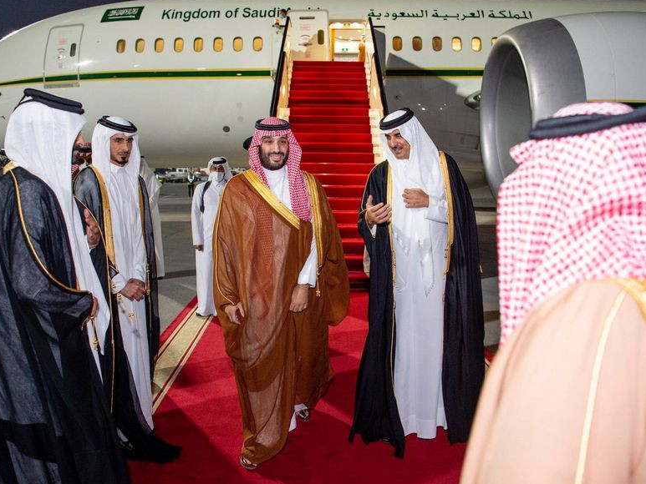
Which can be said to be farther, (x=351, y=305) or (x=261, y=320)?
(x=351, y=305)

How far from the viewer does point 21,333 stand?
1.80m

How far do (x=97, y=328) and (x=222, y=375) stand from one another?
5.51 feet

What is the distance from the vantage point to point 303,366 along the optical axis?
115 inches

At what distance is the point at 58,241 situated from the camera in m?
1.86

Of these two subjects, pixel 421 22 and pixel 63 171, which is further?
pixel 421 22

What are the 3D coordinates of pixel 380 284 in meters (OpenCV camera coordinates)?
(0.31, 0.23, 2.84)

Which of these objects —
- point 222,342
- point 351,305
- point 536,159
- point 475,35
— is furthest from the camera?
point 475,35

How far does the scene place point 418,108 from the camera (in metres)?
8.60

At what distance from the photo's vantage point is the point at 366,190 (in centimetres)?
302

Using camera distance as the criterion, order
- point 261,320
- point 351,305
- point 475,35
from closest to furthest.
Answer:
1. point 261,320
2. point 351,305
3. point 475,35

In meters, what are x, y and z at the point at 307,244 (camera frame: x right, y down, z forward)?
(-0.08, 0.01, 2.82)

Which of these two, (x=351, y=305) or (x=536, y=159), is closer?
(x=536, y=159)

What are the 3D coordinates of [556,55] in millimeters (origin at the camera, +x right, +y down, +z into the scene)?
(1692, -1355, 3860)

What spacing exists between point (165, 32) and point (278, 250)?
7.34 m

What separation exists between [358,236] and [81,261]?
175 inches

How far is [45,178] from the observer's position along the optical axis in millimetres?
1919

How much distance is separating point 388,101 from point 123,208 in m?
6.53

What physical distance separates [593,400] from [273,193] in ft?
7.06

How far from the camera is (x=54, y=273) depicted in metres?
1.83

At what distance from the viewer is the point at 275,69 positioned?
8.65 metres

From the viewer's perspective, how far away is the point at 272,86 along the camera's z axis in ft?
28.7

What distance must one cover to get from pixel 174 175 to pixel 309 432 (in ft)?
136
